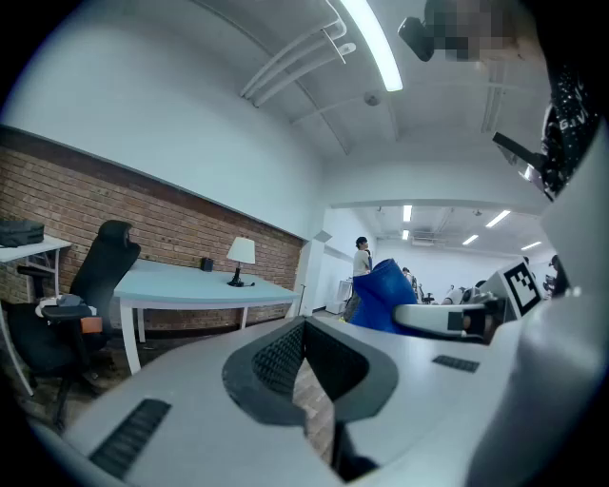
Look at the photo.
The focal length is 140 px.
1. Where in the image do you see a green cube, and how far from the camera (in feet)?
not found
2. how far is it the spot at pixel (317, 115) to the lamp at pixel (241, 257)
7.5 ft
